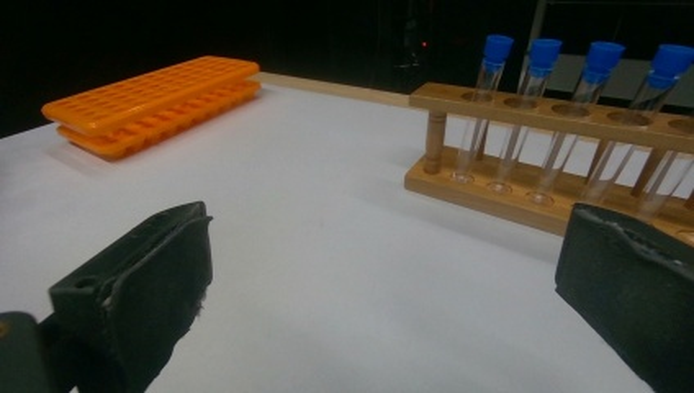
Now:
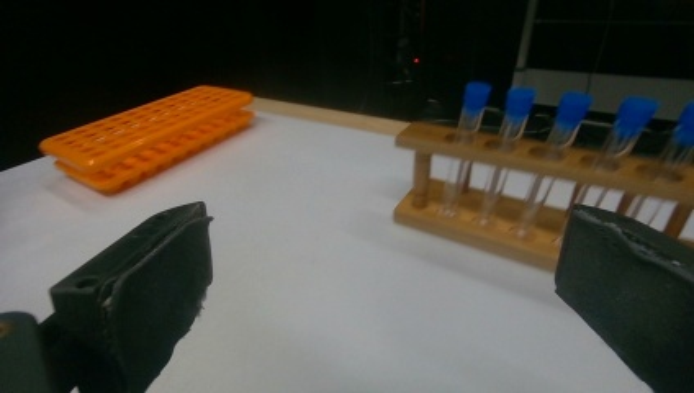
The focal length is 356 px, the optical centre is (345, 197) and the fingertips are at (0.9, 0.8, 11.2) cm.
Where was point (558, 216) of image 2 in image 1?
[578, 182]
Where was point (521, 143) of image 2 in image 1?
[543, 100]
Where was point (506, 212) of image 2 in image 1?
[523, 177]
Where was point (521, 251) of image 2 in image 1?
[538, 215]
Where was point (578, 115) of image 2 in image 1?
[607, 66]
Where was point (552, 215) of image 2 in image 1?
[571, 180]
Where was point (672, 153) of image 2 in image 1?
out of view
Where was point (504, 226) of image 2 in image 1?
[521, 191]
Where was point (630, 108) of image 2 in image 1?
[667, 56]
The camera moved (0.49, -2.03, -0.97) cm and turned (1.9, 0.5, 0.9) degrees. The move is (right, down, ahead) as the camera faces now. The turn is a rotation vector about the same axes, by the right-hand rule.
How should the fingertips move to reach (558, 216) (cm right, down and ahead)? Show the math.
Same point in image 1: (578, 182)
Lens distortion: small
Corrected for the turn = (578, 182) rotated by (-1.9, -0.5, -0.9) degrees = (573, 190)
Shift in y = 190 - 216 = -26 px
Pixels from centre = 190 - 197 = -7 px
Depth = (focal length * move down - pixels from centre * move ahead) / shift = (356 * (-2.03) - (-7) * (-0.97)) / (-26) = (-722.68 - 6.79) / (-26) = -729.47 / (-26) = 28.1 cm
Right of the camera: about 17.0 cm
Down from the camera: about 1.6 cm
Offset = (right, down, depth) - fingertips = (17.0, 1.6, 28.1) - (0.9, 0.8, 11.2) = (16.1, 0.8, 16.9) cm
Between the fingers? no
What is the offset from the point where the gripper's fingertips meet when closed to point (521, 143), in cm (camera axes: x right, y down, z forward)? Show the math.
Same point in image 1: (543, 100)
Lens distortion: small
Corrected for the turn = (543, 100) rotated by (-1.9, -0.5, -0.9) degrees = (536, 110)
Shift in y = 110 - 143 = -33 px
Pixels from centre = 110 - 197 = -87 px
Depth = (focal length * move down - pixels from centre * move ahead) / shift = (356 * (-2.03) - (-87) * (-0.97)) / (-33) = (-722.68 - 84.39) / (-33) = -807.07 / (-33) = 24.5 cm
Right of the camera = (x - centre x) * depth / focal length = (521 - 345) * 24.5 / 356 = 12.1 cm
Down from the camera = (y - centre y) * depth / focal length = (143 - 197) * 24.5 / 356 = -3.7 cm
Offset = (right, down, depth) - fingertips = (12.1, -3.7, 24.5) - (0.9, 0.8, 11.2) = (11.2, -4.5, 13.3) cm
Between the fingers? no
